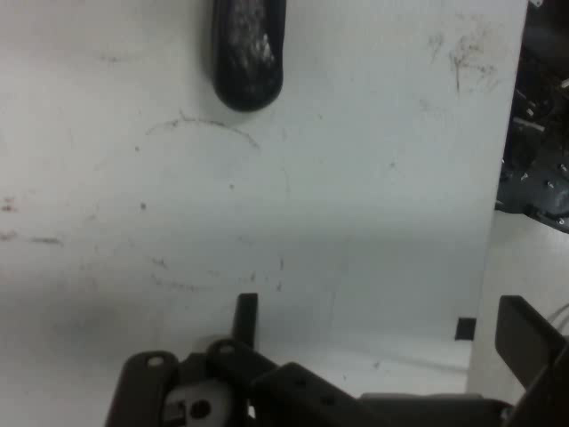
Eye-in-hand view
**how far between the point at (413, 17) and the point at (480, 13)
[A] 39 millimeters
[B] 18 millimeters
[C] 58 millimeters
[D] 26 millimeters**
A

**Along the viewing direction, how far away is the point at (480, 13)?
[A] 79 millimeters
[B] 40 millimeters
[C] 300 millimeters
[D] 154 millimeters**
C

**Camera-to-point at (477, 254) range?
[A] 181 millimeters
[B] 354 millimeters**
B

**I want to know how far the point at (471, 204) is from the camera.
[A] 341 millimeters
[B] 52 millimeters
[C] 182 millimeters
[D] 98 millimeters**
A

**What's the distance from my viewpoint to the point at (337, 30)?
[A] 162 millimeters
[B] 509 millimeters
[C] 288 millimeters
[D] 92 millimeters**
C

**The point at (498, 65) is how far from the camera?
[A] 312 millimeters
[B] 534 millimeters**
A

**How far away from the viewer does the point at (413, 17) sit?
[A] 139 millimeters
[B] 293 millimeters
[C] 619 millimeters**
B

